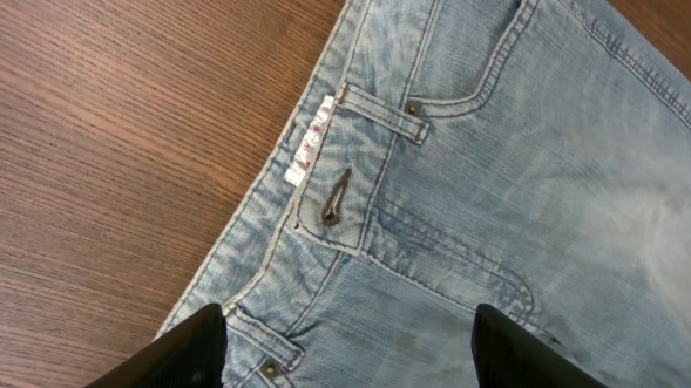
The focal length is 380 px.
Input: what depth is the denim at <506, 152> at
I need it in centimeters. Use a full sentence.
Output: Looking through the camera, the denim at <506, 152> is about 23.2 centimeters away.
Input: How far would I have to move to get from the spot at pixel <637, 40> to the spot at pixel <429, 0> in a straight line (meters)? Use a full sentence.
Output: distance from the spot at pixel <637, 40> to the spot at pixel <429, 0> is roughly 0.167 meters
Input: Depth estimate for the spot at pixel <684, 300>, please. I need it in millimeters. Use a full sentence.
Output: The spot at pixel <684, 300> has a depth from the camera of 306 millimeters.
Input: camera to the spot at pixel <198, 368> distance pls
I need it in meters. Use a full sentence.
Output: The spot at pixel <198, 368> appears at a camera distance of 0.081 meters.
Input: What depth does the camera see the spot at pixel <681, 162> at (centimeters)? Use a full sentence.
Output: The spot at pixel <681, 162> appears at a camera distance of 28.8 centimeters.
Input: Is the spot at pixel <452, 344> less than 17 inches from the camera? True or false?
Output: true
